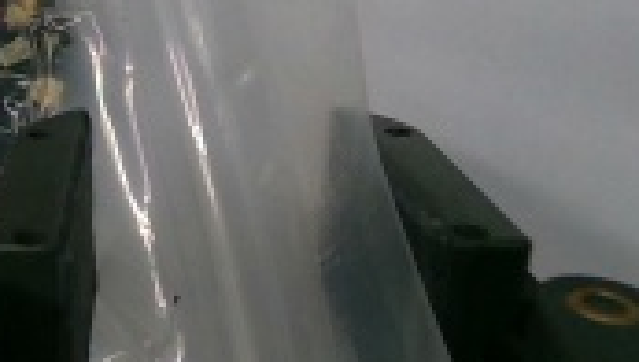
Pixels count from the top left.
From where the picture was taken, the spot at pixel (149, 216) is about 10.1 centimetres away.
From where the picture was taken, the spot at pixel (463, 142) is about 12.2 centimetres away.
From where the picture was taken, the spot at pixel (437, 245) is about 7.7 centimetres away.
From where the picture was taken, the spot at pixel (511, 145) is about 12.1 centimetres away.
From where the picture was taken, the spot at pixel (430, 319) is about 7.9 centimetres away.
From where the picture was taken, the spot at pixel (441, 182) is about 8.7 centimetres away.
